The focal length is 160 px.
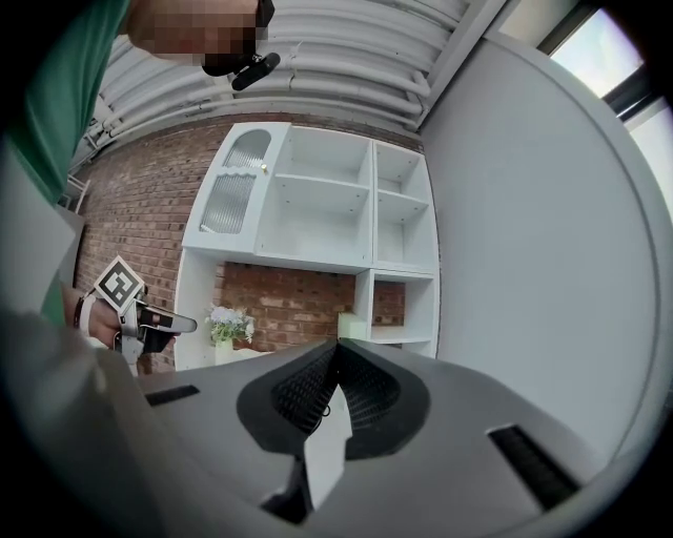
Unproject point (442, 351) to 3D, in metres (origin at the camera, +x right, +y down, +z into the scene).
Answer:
(0.664, 0.565, 0.831)

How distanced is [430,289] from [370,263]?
28.9 centimetres

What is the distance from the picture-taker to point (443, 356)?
31.92 inches

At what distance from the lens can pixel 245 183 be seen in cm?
52.3

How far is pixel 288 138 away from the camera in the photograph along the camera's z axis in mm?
634

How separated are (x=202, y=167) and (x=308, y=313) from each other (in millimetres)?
1273

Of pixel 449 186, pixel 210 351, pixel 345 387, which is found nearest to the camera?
pixel 345 387

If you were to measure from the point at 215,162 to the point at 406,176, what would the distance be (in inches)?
40.00

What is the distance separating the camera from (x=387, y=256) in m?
0.84

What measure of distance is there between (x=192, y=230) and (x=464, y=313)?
134.0 cm

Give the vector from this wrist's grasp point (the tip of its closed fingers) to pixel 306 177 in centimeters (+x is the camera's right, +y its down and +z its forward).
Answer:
(-11.8, -39.6, 47.4)

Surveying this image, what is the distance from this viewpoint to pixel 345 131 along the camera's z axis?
1.07 metres

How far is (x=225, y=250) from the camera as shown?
0.47 meters

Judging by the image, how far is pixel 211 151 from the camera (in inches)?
34.34

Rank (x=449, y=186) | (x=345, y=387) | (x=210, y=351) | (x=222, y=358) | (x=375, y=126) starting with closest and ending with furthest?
1. (x=345, y=387)
2. (x=222, y=358)
3. (x=210, y=351)
4. (x=449, y=186)
5. (x=375, y=126)

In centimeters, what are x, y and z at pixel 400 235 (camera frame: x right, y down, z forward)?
(35.6, -15.7, 87.0)

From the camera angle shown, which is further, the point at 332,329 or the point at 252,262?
the point at 332,329

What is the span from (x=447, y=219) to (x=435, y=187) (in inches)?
12.22

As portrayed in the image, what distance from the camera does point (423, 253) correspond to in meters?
0.68

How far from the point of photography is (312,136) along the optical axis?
0.67m

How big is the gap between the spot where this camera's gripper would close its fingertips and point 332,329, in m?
0.76

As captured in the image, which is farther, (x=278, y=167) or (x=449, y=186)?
(x=449, y=186)

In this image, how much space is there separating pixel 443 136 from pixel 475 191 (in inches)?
24.82

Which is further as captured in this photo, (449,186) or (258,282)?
(449,186)

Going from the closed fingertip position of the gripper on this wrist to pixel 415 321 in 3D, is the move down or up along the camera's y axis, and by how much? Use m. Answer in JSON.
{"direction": "down", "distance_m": 0.211}

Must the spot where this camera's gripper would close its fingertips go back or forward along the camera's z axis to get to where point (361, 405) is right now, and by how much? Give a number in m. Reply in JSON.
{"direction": "back", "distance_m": 0.027}

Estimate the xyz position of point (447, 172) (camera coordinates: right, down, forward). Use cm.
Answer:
(79.0, -65.4, 92.3)
